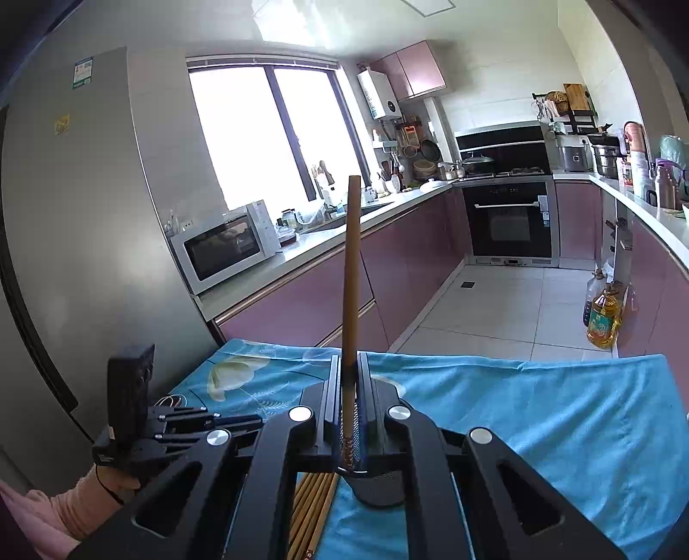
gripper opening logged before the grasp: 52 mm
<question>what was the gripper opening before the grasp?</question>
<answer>52 mm</answer>
<question>What distance separates the surface at (340, 172) from the camera?</question>
<answer>Depth: 209 cm.</answer>
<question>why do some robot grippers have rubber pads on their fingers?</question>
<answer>rubber adds friction and a bit of give, so objects are less likely to slip or get damaged.</answer>
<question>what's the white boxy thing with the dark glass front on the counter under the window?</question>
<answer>a microwave</answer>
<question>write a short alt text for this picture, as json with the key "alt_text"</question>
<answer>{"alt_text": "a black gripper holding a wooden stick upright above a cloth-covered table, with a kitchen behind it"}</answer>
<question>Give me the direct distance from the loose chopsticks seen at (311, 508) to the microwave seen at (224, 249).</question>
<answer>Just about 94 cm.</answer>
<question>Estimate how far from the lens the spot seen at (379, 487) is.</question>
<answer>It's 19 cm away.</answer>
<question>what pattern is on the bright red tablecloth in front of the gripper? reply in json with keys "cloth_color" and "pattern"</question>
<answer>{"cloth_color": "blue, not red", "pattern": "mostly plain, with a pale leafy or floral print on the left"}</answer>
<question>From this vantage point, how far off is the loose chopsticks seen at (311, 508)?</question>
<answer>The depth is 22 cm.</answer>
